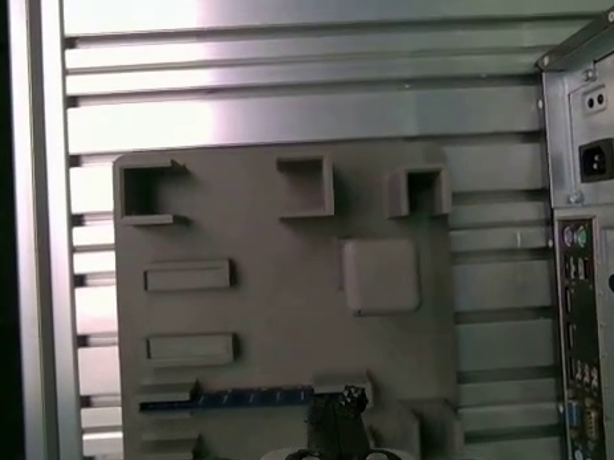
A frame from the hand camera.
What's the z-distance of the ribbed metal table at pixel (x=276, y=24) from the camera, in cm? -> 35.0 cm
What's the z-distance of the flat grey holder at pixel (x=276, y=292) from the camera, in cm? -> 34.1 cm
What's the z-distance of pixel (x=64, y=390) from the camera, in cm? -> 34.3 cm
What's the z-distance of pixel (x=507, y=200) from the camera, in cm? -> 35.4 cm
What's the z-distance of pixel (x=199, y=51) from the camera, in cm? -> 34.8 cm
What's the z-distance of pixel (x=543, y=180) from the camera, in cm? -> 35.3 cm
